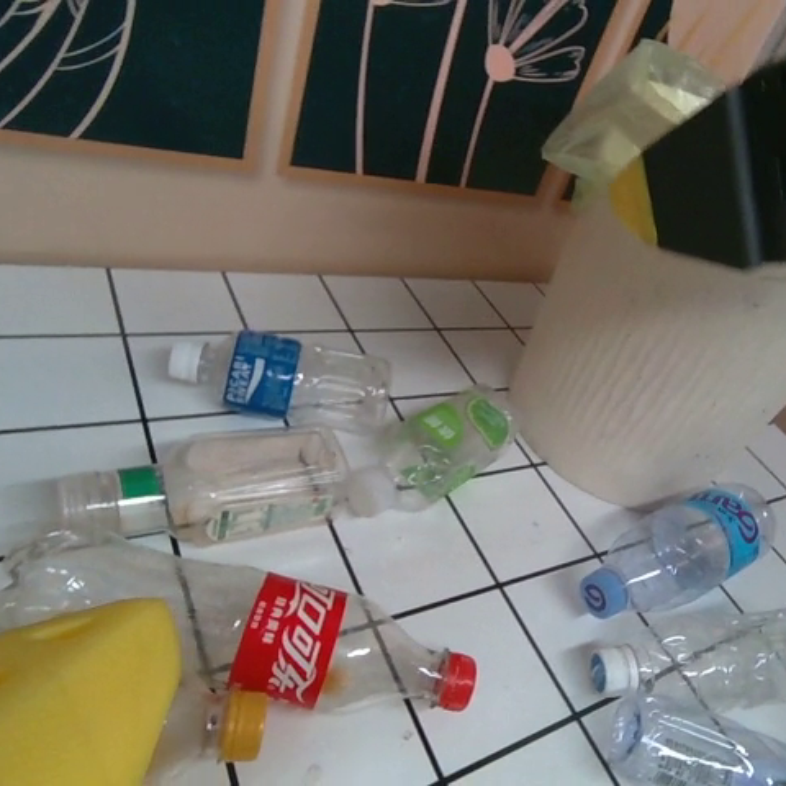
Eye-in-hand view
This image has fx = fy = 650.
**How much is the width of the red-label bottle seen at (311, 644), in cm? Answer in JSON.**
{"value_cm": 4.5}

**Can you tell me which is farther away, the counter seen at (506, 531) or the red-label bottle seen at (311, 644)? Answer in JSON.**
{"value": "counter"}

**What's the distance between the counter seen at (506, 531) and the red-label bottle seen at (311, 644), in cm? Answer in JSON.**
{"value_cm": 21.4}

